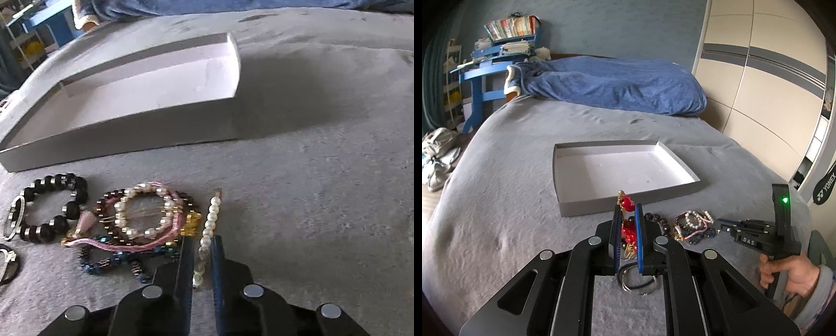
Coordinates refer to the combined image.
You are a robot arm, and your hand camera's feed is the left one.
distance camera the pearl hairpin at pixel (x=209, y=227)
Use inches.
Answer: Maybe 5.2in.
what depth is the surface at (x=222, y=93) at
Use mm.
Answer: Roughly 245mm.
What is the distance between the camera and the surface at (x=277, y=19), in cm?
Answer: Its depth is about 46.9cm.
